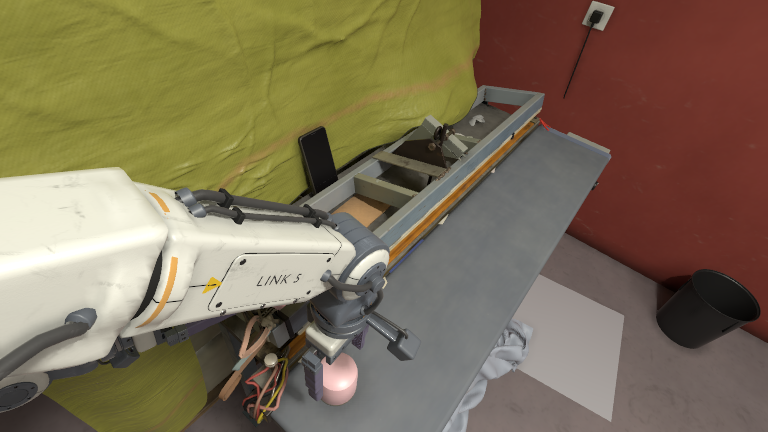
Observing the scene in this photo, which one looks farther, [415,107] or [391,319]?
[415,107]

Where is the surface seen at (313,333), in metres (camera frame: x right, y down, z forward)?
(-0.077, 0.128, 0.413)

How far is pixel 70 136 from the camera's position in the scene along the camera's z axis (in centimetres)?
49.1

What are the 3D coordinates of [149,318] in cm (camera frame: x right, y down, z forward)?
(-11.0, 4.8, 17.7)

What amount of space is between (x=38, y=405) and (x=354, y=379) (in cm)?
126.6

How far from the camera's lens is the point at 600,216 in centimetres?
184.6

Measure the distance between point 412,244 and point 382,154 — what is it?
0.244m

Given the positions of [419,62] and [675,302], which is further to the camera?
[675,302]

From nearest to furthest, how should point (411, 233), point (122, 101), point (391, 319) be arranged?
point (122, 101), point (391, 319), point (411, 233)

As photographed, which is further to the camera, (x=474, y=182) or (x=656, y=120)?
(x=656, y=120)

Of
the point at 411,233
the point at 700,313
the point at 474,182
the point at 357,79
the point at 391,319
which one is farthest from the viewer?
the point at 700,313

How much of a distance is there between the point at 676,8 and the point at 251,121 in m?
1.483

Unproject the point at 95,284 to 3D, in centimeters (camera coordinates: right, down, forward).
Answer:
(-11.5, 2.7, 15.1)

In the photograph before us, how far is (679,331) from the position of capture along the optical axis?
1576mm

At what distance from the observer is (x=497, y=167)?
1.058m

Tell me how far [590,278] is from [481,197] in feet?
3.878

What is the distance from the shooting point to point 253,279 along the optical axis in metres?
0.233

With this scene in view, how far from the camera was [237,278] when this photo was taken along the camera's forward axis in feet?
0.723

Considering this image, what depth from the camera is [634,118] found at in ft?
5.064

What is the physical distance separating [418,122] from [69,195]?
922 mm

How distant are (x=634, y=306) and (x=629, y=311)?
4.7 centimetres

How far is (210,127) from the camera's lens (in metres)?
0.636

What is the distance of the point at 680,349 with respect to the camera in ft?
5.236
